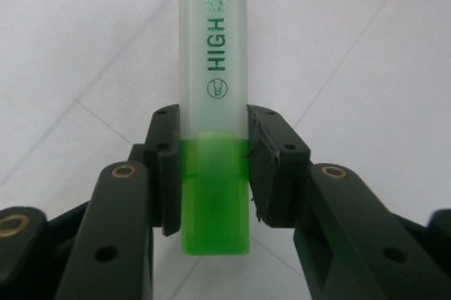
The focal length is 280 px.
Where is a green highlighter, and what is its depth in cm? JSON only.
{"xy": [214, 94], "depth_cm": 9.0}
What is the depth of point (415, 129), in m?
0.14
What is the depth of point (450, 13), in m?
0.15
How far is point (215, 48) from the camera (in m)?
0.09
